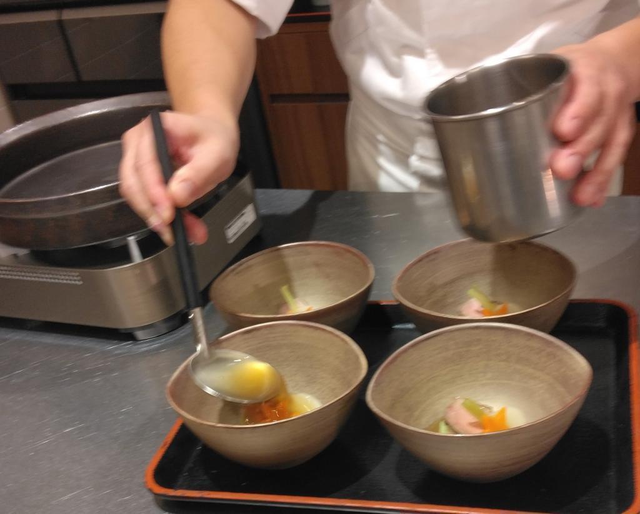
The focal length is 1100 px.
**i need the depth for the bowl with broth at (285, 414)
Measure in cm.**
78.3 cm

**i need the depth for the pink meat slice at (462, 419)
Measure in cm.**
74.3 cm

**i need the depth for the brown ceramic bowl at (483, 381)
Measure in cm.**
77.8 cm

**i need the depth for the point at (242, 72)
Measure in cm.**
99.1 cm

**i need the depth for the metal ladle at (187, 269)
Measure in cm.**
79.5 cm

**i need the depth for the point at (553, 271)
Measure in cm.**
82.9 cm

